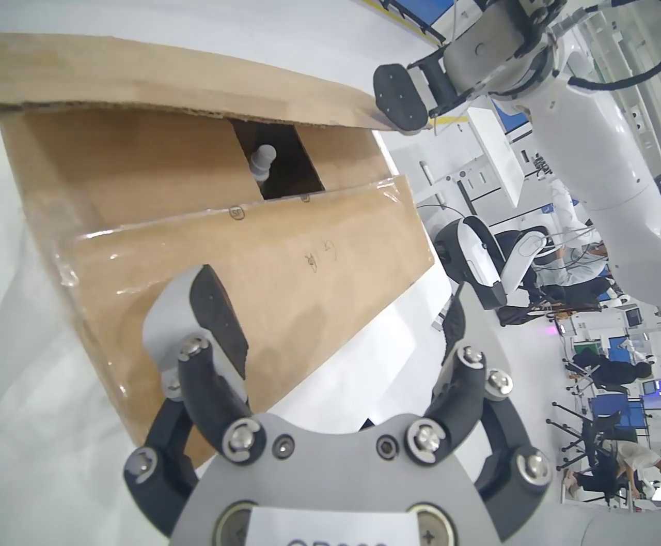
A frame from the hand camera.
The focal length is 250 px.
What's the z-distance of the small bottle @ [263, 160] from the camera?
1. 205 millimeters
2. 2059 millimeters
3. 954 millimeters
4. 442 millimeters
1
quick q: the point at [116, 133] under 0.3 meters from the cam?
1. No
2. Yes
2
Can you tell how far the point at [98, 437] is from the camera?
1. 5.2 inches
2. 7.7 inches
2
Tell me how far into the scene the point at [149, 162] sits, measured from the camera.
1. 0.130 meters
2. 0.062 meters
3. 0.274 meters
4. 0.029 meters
1
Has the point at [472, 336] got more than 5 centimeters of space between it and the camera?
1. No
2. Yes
2
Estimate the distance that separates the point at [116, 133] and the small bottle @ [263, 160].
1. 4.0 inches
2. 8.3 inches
1
